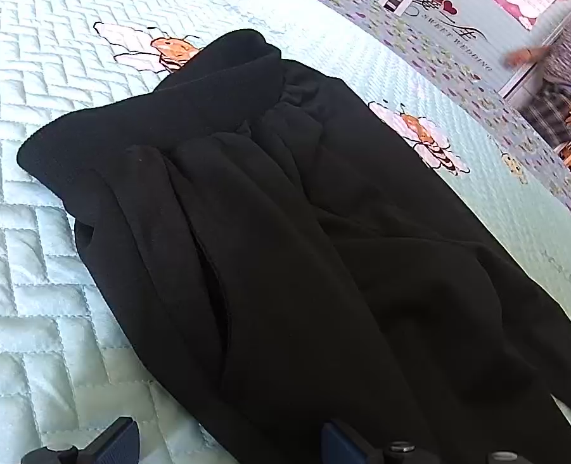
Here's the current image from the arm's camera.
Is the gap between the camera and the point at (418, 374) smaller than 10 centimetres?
Nope
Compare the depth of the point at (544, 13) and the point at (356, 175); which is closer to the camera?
The point at (356, 175)
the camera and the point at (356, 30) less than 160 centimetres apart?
Yep
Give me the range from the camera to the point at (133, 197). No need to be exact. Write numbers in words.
Eighteen centimetres
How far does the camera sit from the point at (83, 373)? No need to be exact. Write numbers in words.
Fifteen centimetres
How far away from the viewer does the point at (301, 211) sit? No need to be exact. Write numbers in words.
Twenty-three centimetres
